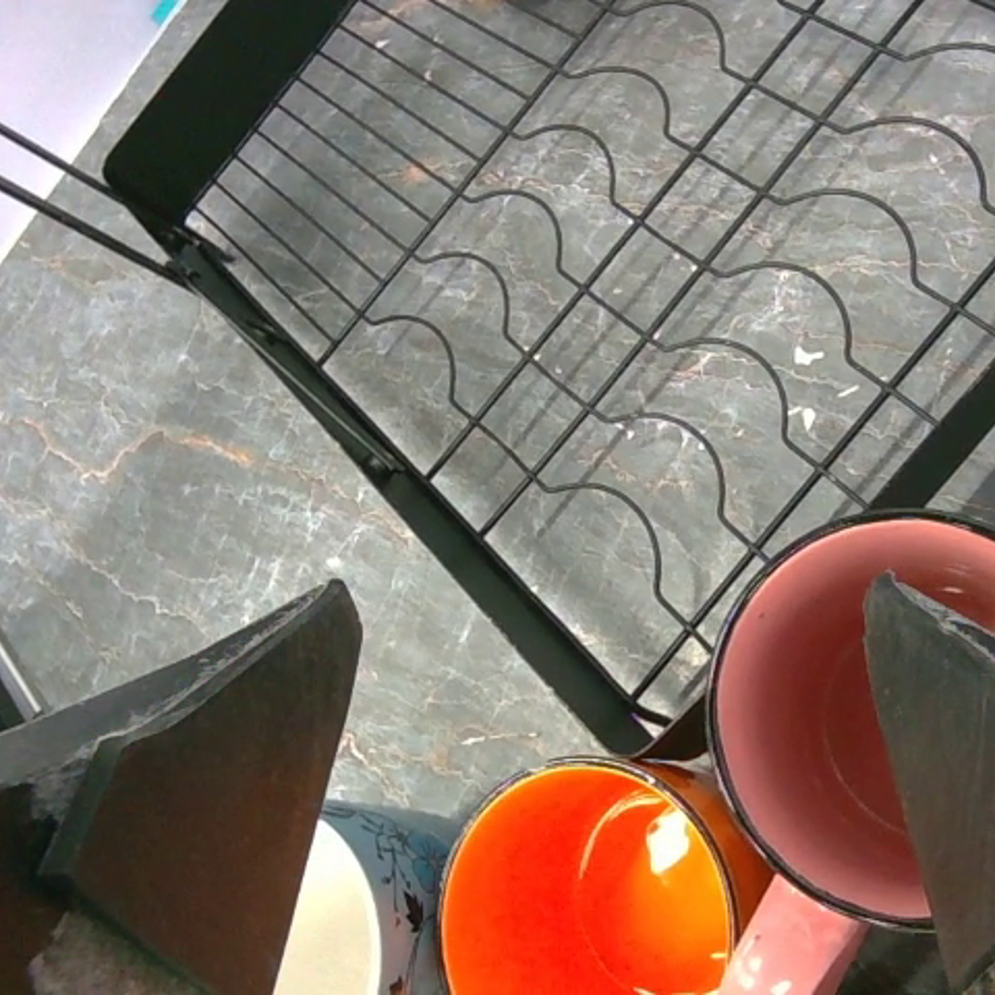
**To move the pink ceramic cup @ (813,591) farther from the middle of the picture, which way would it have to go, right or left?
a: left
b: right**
b

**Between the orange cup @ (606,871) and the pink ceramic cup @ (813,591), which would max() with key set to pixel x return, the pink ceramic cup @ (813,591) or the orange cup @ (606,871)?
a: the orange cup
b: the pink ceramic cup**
b

